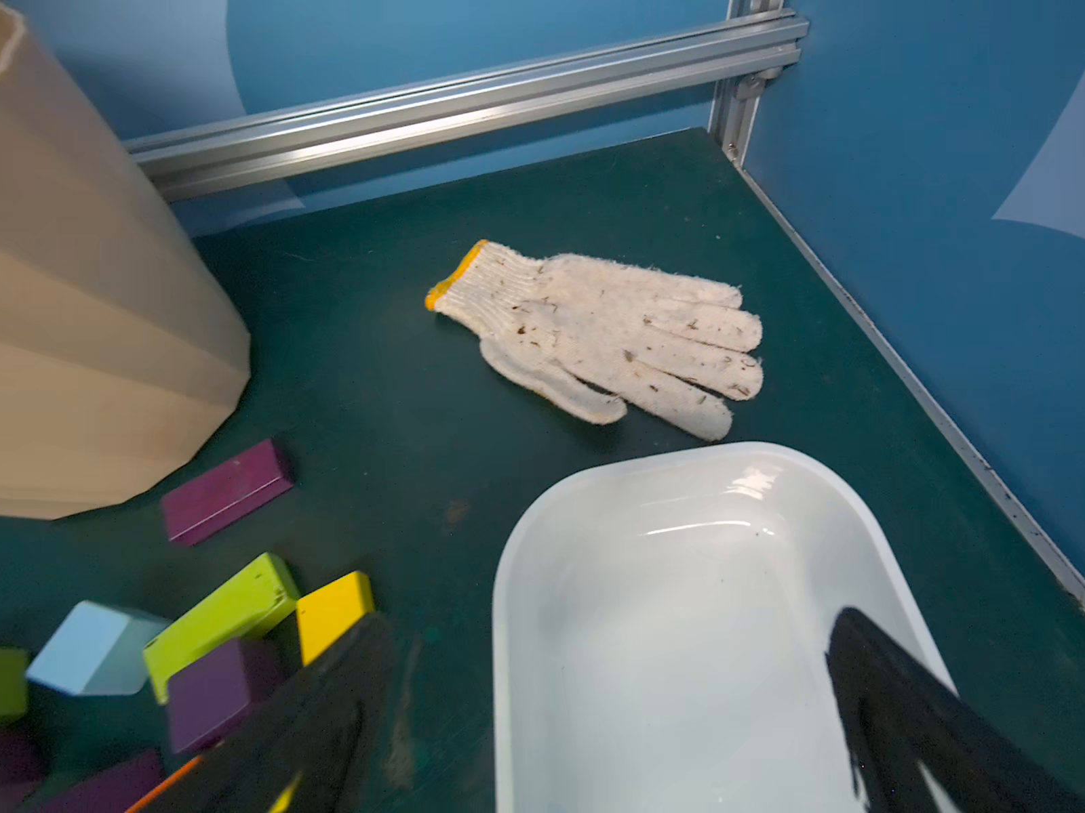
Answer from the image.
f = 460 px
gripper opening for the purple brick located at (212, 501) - 0.03 m.
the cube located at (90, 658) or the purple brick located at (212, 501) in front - The cube.
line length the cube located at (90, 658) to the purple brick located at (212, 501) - 0.08 m.
